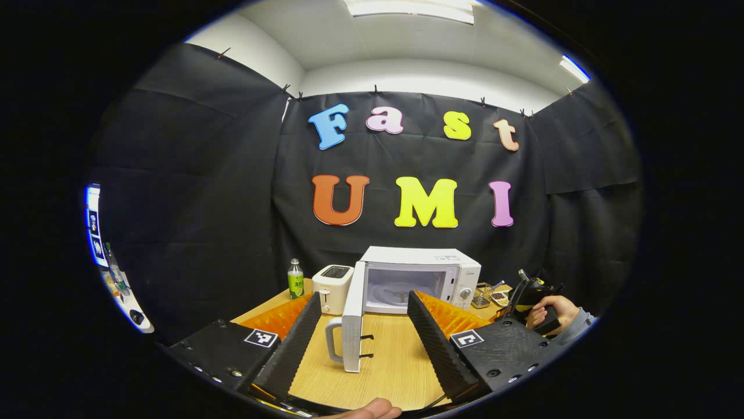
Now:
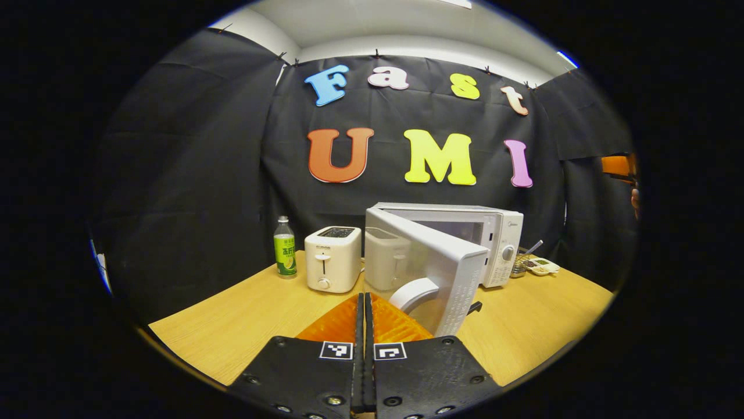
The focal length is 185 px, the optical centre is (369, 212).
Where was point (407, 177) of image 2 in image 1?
[396, 222]
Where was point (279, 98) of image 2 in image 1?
[285, 137]
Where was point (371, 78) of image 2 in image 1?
[368, 121]
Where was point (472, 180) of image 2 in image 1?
[454, 223]
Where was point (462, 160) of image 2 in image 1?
[447, 205]
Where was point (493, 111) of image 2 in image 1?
[483, 151]
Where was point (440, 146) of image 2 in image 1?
[428, 193]
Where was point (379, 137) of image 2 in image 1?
[374, 185]
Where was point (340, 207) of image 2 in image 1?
[340, 245]
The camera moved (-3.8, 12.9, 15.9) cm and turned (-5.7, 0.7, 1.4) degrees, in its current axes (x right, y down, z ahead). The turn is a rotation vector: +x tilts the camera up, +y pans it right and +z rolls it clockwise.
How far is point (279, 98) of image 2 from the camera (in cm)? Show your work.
Same point in image 1: (285, 137)
Lens distortion: too large to triangulate
Depth ~ 78.5 cm
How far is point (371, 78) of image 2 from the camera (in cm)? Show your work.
Same point in image 1: (368, 121)
Lens distortion: too large to triangulate
Depth ~ 78.8 cm
